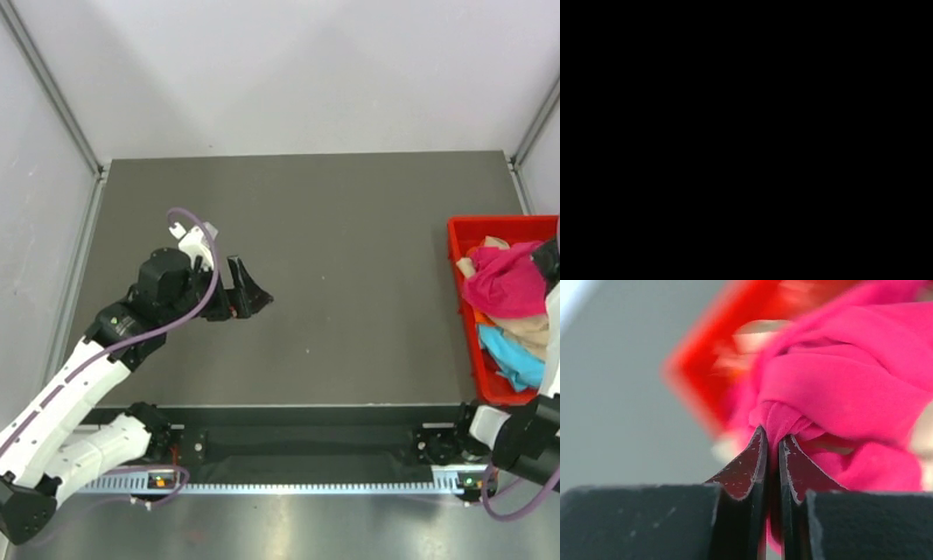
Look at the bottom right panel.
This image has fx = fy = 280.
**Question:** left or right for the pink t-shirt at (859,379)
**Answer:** For the pink t-shirt at (859,379), it's right.

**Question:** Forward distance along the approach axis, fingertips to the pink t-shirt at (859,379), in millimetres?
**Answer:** Close to 29 millimetres.

